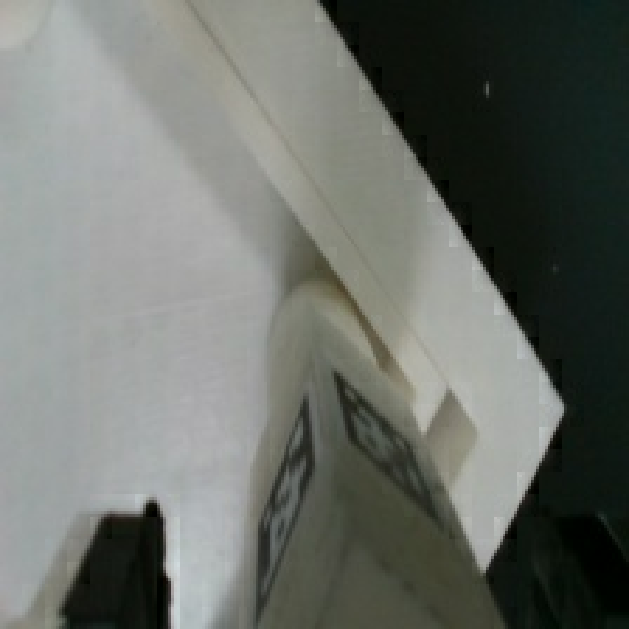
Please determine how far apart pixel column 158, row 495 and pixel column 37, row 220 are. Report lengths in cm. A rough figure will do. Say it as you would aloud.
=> six centimetres
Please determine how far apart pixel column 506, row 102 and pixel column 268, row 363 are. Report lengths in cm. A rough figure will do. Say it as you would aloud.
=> nine centimetres
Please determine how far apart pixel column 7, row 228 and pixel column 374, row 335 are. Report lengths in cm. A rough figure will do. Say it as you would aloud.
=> eleven centimetres
